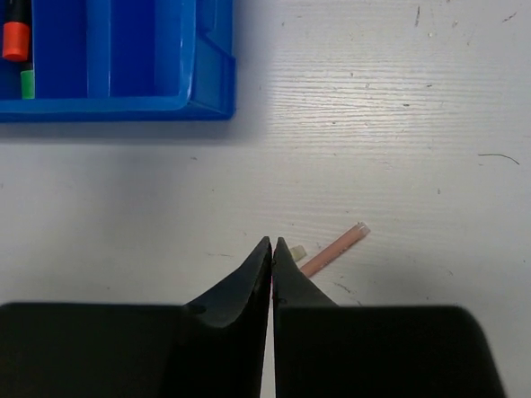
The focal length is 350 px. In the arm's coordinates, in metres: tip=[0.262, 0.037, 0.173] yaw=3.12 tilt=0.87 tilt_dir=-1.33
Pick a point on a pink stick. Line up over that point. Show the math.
Pink stick: pixel (334, 249)
Going straight down, the gripper lands at: (336, 215)
Gap right in the image ≈ 0.000 m
Gap up in the image ≈ -0.029 m
Image right, in the arm's axes = (cos(yaw), sin(yaw)) = (cos(3.12), sin(3.12)) = (-1.000, 0.022)
Image up, in the arm's axes = (-sin(yaw), cos(yaw)) = (-0.022, -1.000)
Move = gap right × image right + gap up × image up = 0.000 × (-1.000, 0.022) + (-0.029) × (-0.022, -1.000) = (0.001, 0.029) m
New position = tip + move = (0.262, 0.037) + (0.001, 0.029) = (0.263, 0.066) m
Length of the move = √(0.001² + 0.029²) = 0.029 m
Lined up to begin with (within 0.02 m)? 0.029 ≥ 0.02, so no
